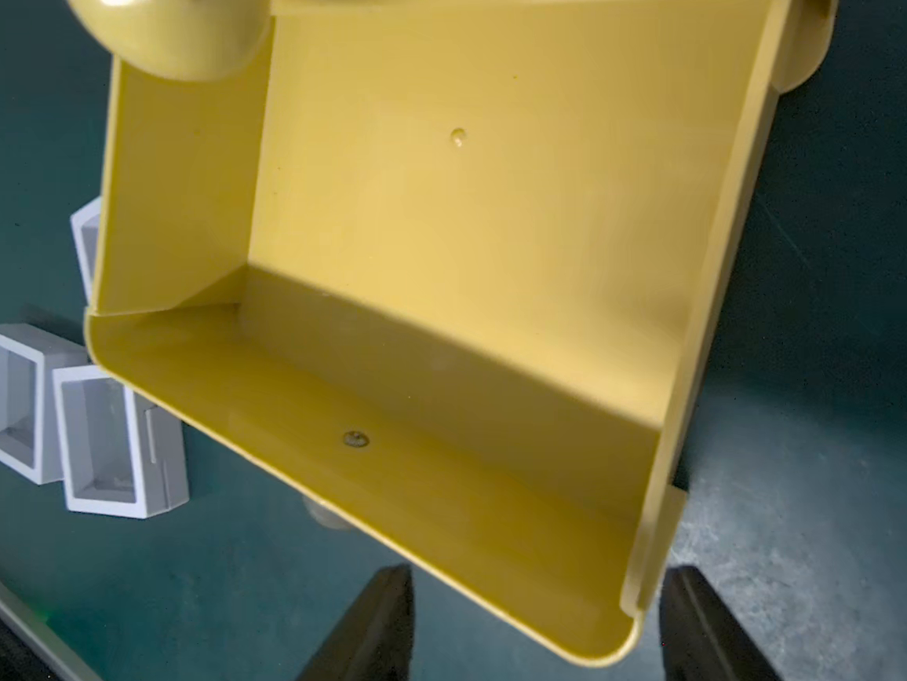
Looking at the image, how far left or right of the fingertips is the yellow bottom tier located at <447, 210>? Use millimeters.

30 to the left

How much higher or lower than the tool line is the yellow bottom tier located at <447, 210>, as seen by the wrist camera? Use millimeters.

34 up

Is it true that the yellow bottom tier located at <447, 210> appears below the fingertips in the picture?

no

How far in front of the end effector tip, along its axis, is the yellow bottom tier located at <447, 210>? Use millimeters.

112

